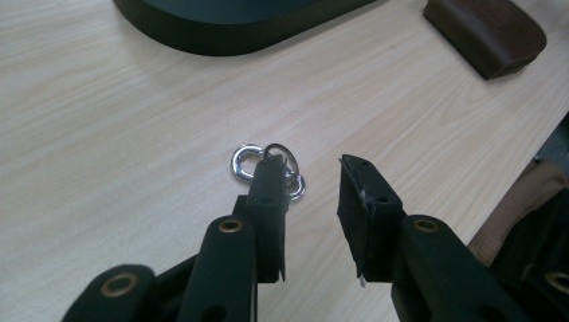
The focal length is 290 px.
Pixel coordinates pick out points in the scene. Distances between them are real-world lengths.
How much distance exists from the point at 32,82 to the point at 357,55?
0.751 feet

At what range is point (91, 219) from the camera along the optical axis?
0.495ft

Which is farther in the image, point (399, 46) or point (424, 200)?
point (399, 46)

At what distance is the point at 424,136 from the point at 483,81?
0.108 metres

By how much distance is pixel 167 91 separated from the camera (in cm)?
19.1

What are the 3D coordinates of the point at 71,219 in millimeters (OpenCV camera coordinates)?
(-110, 30, 149)

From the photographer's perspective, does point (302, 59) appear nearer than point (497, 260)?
Yes

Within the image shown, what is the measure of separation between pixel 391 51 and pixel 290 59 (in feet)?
0.321

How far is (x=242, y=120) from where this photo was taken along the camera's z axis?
19.6cm

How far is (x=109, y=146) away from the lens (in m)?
0.168

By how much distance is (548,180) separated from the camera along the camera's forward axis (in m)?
0.315

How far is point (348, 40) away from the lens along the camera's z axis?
0.252 metres

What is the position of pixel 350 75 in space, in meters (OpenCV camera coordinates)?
(0.053, -0.069, 0.235)

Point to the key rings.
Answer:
[239,164]

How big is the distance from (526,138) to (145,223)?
0.309 meters

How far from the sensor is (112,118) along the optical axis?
175 mm

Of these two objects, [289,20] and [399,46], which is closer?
[289,20]

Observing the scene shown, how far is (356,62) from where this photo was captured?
24.4 centimetres
